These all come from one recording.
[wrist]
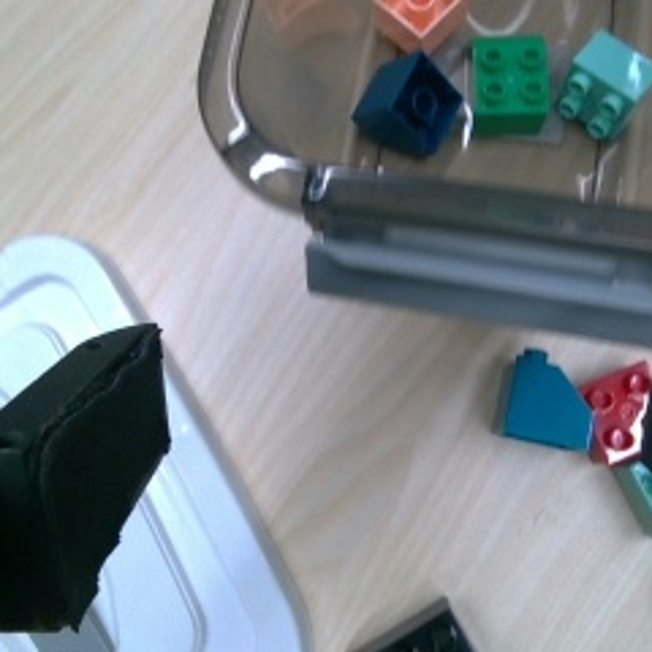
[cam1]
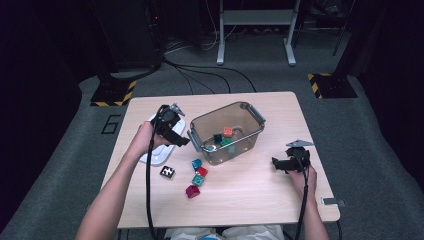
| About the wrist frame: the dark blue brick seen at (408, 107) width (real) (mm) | 40 |
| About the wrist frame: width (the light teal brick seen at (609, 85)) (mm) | 30 |
